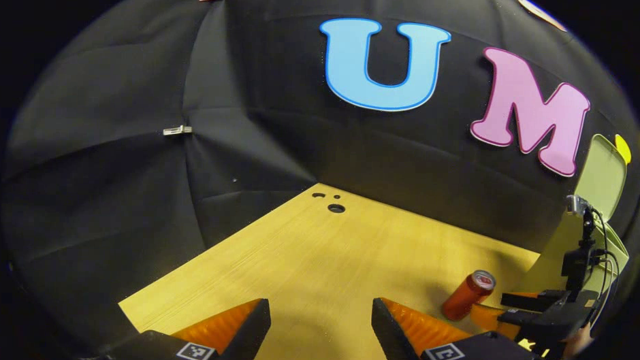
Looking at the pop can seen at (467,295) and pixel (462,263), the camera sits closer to the pop can seen at (467,295).
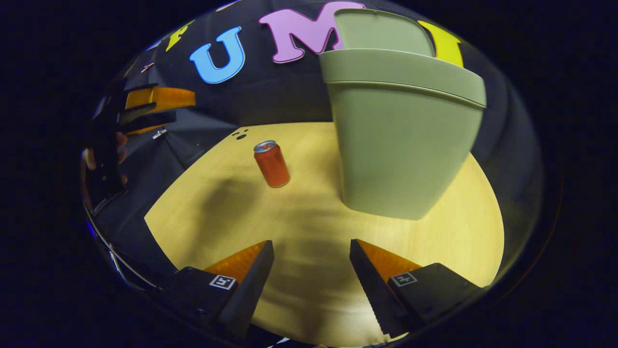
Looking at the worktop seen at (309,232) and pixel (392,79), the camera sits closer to pixel (392,79).
